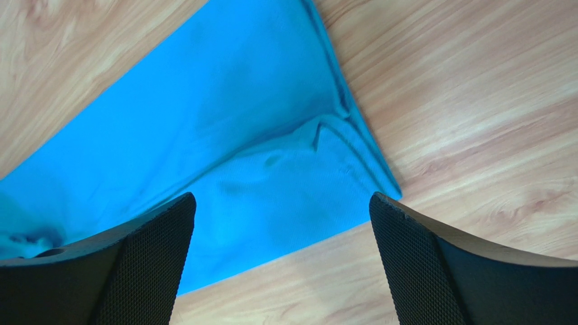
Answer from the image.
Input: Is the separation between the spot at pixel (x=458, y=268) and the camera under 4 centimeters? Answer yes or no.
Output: no
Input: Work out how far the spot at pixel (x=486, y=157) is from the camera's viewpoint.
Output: 19.5 centimeters
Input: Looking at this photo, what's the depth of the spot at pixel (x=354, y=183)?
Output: 22.7 centimeters
